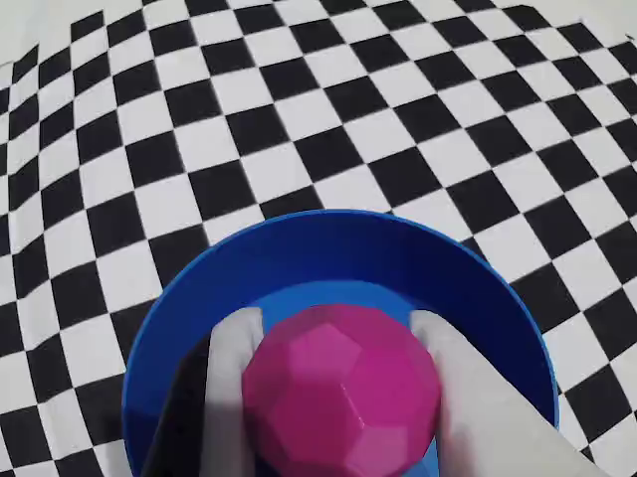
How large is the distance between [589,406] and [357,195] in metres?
0.10

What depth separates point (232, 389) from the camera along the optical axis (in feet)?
0.28

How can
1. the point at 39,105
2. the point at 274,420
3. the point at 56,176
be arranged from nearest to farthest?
the point at 274,420
the point at 56,176
the point at 39,105

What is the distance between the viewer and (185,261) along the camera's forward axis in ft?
0.55

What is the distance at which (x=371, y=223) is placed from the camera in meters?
0.14

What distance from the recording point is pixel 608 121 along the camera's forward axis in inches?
8.01

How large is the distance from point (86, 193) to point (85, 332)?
0.05 meters

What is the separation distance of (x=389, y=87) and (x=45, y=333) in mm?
159

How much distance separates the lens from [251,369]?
8.7cm

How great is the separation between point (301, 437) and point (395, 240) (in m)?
0.07

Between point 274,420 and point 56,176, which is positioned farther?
point 56,176

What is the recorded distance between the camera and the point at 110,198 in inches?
6.94

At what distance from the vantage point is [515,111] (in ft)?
0.67

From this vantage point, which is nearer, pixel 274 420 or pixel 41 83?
pixel 274 420

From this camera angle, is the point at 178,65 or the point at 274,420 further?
the point at 178,65

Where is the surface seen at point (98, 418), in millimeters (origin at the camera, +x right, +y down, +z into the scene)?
(-80, 57, 141)

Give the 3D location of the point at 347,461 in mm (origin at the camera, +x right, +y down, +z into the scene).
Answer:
(-1, 32, 72)

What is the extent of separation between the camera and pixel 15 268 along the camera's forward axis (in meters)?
0.17

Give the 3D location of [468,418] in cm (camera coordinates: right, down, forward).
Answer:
(1.7, 2.8, 7.8)

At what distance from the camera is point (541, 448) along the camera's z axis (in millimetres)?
67

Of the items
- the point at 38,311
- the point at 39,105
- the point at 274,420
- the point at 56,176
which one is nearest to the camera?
the point at 274,420

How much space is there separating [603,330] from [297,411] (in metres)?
0.12

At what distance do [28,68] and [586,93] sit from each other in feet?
0.88
